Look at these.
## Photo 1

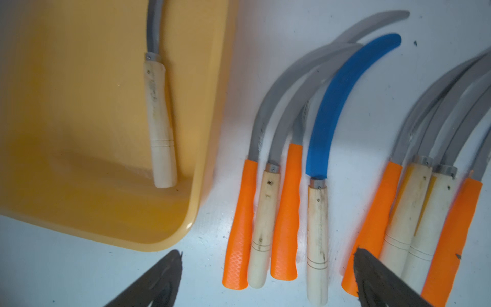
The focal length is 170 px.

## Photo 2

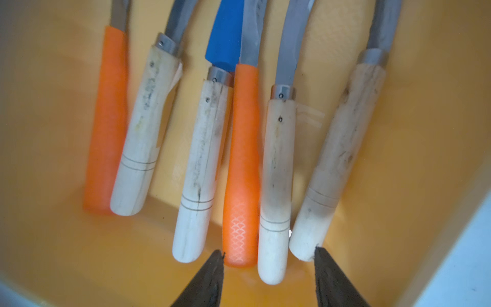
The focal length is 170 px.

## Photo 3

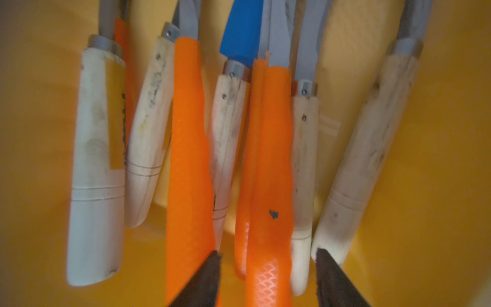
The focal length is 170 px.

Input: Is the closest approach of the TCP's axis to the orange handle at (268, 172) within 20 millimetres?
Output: no
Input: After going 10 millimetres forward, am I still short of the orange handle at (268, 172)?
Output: yes
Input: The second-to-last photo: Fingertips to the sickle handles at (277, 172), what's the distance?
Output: From the fingertips, the distance to the sickle handles at (277, 172) comes to 48 millimetres.
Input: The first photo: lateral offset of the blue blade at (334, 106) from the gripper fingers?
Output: The lateral offset of the blue blade at (334, 106) from the gripper fingertips is 81 millimetres to the right.
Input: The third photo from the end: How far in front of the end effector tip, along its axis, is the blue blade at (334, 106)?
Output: The axial distance from the jaws to the blue blade at (334, 106) is 118 millimetres.
